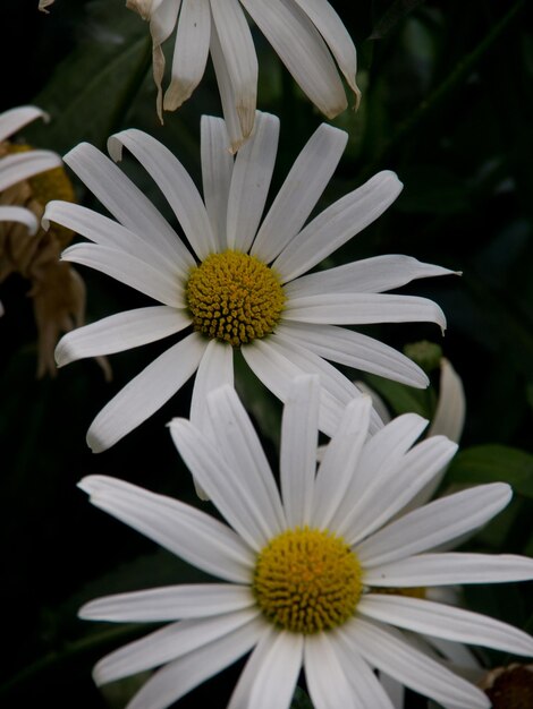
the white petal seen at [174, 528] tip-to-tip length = 3.2 centimeters
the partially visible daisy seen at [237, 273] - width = 7.8 centimeters
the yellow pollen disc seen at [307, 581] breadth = 1.9 centimeters
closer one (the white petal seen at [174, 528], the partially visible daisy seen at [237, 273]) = the white petal
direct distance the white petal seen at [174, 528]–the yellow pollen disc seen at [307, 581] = 2.9 centimeters
